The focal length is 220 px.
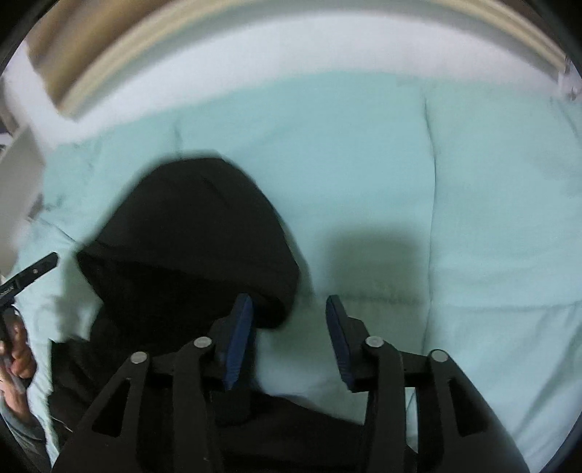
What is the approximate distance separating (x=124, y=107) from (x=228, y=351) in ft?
2.201

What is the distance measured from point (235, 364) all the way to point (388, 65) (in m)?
0.454

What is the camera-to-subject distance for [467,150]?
0.593ft

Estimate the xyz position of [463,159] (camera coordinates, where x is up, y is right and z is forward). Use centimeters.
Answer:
(9.3, 19.4, 18.2)

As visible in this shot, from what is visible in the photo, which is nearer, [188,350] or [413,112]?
[188,350]

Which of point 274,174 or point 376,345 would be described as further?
point 274,174

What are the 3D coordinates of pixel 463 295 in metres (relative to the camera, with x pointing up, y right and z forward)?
(-0.050, 0.161, 0.159)

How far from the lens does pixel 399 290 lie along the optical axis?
184 mm

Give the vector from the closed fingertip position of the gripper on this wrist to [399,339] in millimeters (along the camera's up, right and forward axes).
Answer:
(-49, 93, 37)

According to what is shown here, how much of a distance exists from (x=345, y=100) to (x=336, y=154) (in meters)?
0.098

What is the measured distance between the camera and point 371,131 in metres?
0.228

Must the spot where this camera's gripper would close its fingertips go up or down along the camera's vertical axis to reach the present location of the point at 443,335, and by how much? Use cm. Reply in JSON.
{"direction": "down", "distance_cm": 4.8}

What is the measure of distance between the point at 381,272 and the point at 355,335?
127mm

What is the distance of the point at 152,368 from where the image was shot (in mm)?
61

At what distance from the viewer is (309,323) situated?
0.627 ft

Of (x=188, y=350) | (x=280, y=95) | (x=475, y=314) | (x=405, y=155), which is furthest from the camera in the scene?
(x=280, y=95)

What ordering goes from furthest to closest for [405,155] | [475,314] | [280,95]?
[280,95]
[405,155]
[475,314]

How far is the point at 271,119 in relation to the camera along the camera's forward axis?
0.907 ft

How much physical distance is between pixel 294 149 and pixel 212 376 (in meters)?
0.249

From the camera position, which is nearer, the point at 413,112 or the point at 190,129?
the point at 413,112

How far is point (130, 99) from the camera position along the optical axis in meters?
0.367

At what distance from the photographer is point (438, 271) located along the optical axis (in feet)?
0.579

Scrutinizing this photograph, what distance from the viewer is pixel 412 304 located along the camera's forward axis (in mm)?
176

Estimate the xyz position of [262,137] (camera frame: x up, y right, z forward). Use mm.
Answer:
(139, -40, 271)

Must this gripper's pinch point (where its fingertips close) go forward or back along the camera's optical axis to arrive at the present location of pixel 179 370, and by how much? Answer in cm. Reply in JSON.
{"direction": "back", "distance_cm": 7.2}

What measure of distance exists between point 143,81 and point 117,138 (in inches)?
7.40

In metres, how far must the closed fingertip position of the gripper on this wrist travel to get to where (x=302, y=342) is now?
0.078
